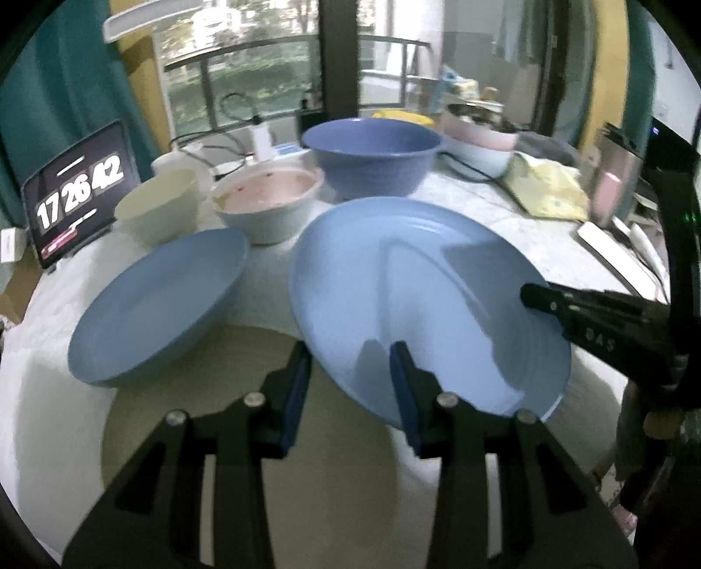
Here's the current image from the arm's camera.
Taking depth into account, what's the distance between the spot at (185,111) and the spot at (445,242)? Use cm.
Roughly 58.3 cm.
Between the spot at (459,189) and the spot at (231,195), what's closest to the camera?
The spot at (231,195).
Could you work out the distance between the spot at (216,437) and the spot at (192,147)? Use cm.
Roughly 43.8 cm.
Checking: how far is the spot at (278,313) from my camera right now? Use cm.
Roughly 20.9 cm.
